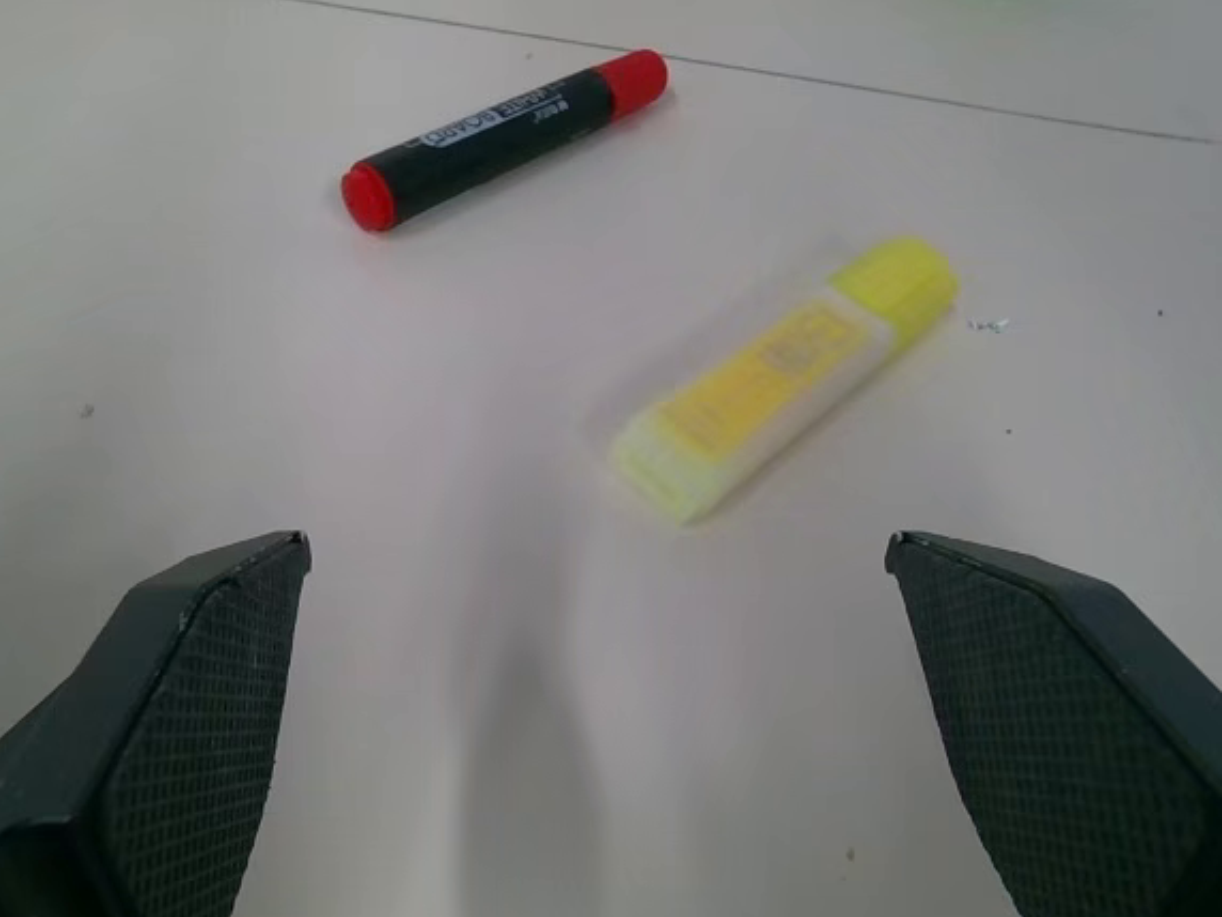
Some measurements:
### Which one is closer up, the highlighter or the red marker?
the highlighter

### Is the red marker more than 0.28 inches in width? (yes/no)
yes

